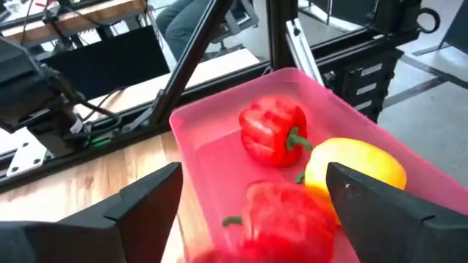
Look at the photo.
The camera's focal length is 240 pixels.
1. Approach-axis distance from fingertips to the yellow pepper at (359, 155), please. [cm] No need to be exact. Number only.
9
2. Approach-axis distance from fingertips to the pink tray at (220, 156), please. [cm] No need to be exact. Number only.
19
3. Approach-axis distance from fingertips to the red pepper at (281, 220), please. [cm] No need to be exact. Number only.
5
4. Alignment to the red pepper at (281, 220), two components please: lateral and vertical. [cm] No need to be exact. Number only. Use signs: + is right and up.
+2, -7
5. How far left or right should I steer the arm to line up with the yellow pepper at (359, 155) in cm? No need to be exact. Number only. Positive means right.
+10
6. How should I move, left or right, to get my gripper in line with the pink tray at (220, 156)?
left
